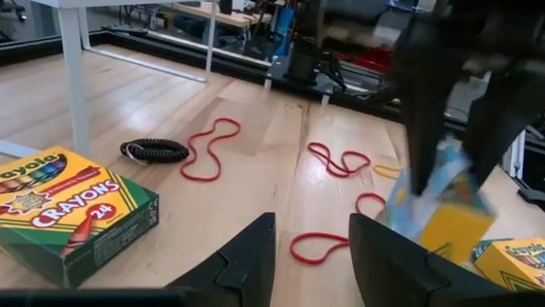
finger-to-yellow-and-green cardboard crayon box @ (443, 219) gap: 8.2 centimetres
